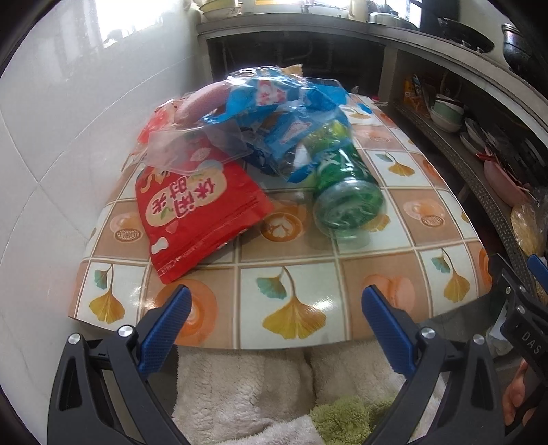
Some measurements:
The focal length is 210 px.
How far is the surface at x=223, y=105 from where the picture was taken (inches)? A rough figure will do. 9 in
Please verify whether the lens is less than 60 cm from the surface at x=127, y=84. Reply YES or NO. YES
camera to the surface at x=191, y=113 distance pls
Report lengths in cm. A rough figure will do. 22 cm
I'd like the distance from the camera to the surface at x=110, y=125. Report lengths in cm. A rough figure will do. 29 cm
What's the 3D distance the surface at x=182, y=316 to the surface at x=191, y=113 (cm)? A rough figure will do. 24 cm
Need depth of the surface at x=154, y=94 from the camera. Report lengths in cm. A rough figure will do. 44 cm
